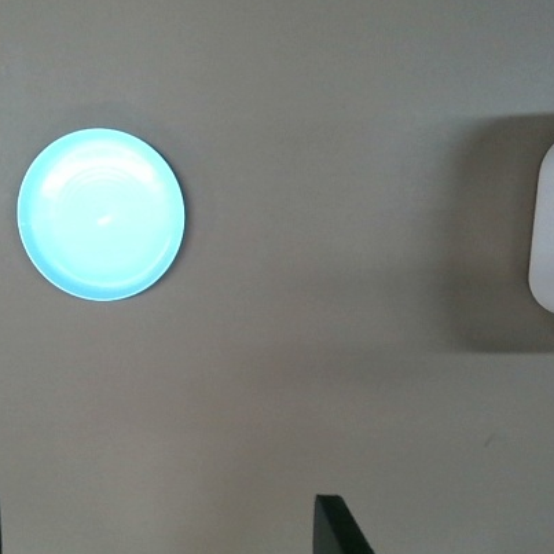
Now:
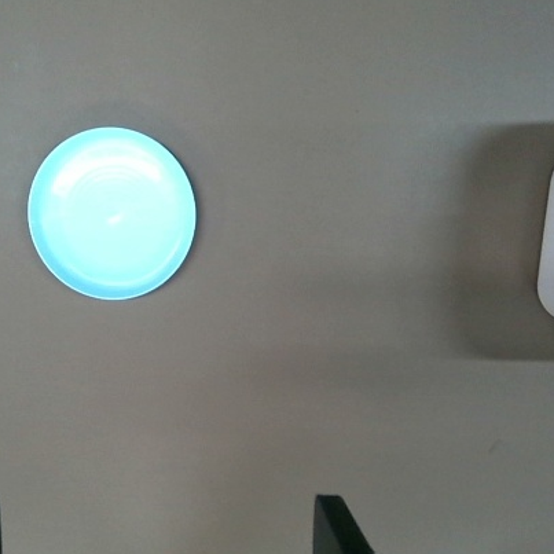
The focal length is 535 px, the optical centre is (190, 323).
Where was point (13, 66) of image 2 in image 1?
out of view
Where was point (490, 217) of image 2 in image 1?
[480, 210]
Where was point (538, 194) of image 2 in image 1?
[527, 186]
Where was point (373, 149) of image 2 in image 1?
[360, 144]
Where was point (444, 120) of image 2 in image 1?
[431, 114]
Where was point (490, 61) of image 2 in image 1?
[476, 53]
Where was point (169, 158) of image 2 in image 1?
[157, 158]
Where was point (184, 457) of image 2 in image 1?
[180, 456]
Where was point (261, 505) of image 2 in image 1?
[258, 503]
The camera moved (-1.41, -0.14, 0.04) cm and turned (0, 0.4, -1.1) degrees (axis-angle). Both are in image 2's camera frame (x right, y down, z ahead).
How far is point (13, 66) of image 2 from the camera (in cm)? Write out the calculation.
Match in image 1: out of view, so can't triangulate
Depth ≈ 57.2 cm
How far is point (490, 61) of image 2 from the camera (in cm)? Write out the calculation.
Match in image 1: (476, 53)
Lens distortion: small
Corrected for the turn = (476, 53) rotated by (0, -0.4, 1.1) degrees = (476, 59)
Parallax in x = 476 - 490 = -14 px
Pixels from centre = 476 - 190 = 286 px
Depth = (focal length * move right - pixels from centre * move ahead) / parallax = (535 * (-1.41) - 286 * 0.04) / (-14) = (-754.35 - 11.44) / (-14) = -765.79 / (-14) = 54.7 cm
